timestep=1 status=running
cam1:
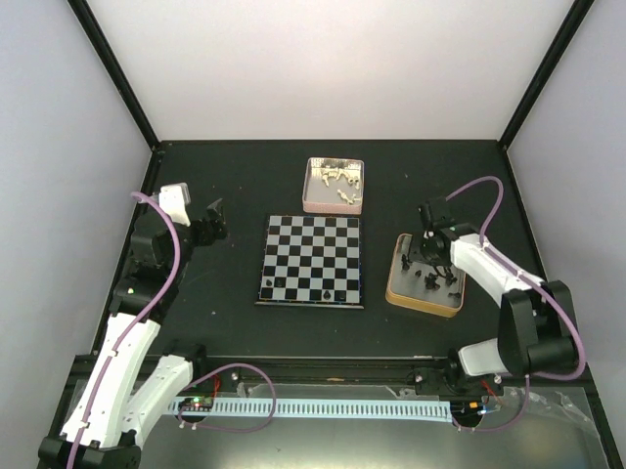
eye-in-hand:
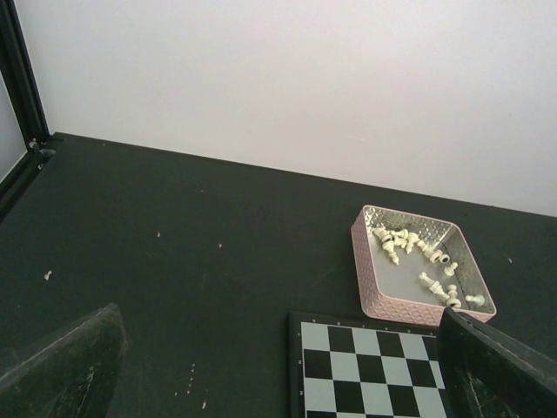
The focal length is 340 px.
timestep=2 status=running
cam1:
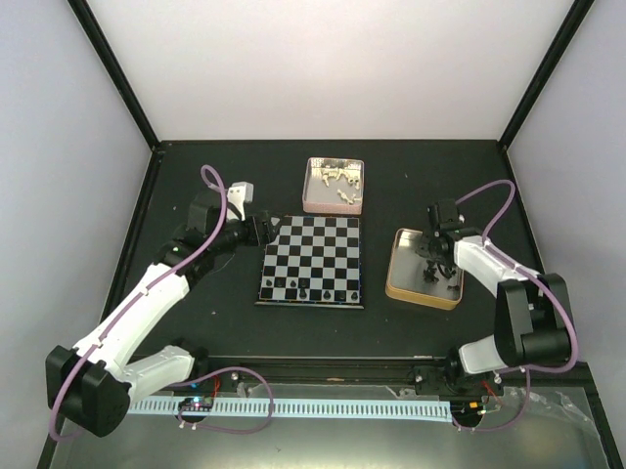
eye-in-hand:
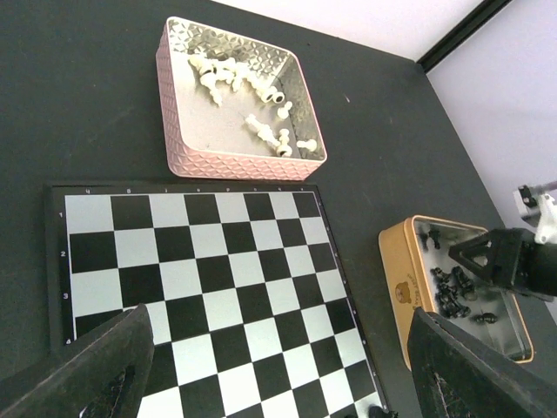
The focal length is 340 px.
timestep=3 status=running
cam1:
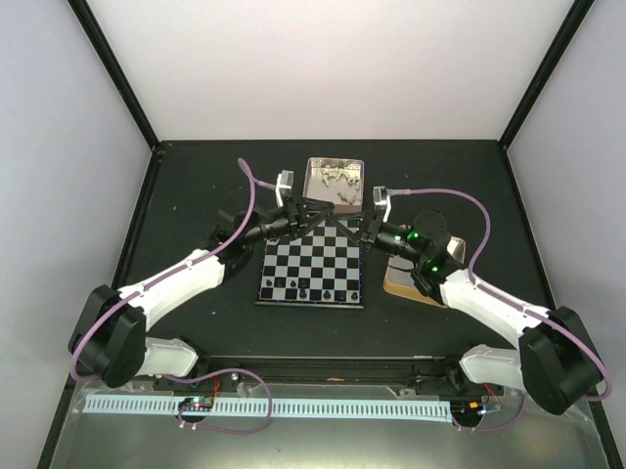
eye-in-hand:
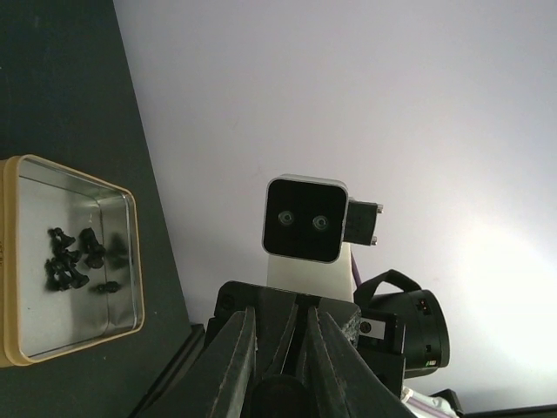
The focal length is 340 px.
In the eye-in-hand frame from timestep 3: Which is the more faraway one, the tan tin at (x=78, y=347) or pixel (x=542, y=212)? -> Farther: pixel (x=542, y=212)
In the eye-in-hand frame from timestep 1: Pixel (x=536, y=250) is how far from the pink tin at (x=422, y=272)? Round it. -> My estimate is 30 centimeters.
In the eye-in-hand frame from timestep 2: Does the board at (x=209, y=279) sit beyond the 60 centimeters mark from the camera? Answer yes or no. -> No
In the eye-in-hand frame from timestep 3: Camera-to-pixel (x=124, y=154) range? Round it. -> That's 57 centimeters.
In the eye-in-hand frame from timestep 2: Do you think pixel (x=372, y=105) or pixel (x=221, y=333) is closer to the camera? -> The nearer one is pixel (x=221, y=333).
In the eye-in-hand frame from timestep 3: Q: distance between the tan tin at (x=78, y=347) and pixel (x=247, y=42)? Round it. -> Roughly 58 centimeters.
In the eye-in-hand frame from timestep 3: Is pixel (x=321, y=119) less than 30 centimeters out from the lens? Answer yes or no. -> No
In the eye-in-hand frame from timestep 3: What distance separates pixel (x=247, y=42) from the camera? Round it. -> Depth: 66 centimeters.
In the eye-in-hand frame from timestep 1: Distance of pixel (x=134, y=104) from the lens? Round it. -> 56 centimeters.
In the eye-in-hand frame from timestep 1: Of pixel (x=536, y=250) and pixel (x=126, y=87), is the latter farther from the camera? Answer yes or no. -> No
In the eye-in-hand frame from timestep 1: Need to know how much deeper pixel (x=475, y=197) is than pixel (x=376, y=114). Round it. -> It's 14 centimeters deeper.
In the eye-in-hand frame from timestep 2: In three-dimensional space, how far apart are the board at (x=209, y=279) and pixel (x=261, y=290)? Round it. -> Estimated: 5 centimeters.
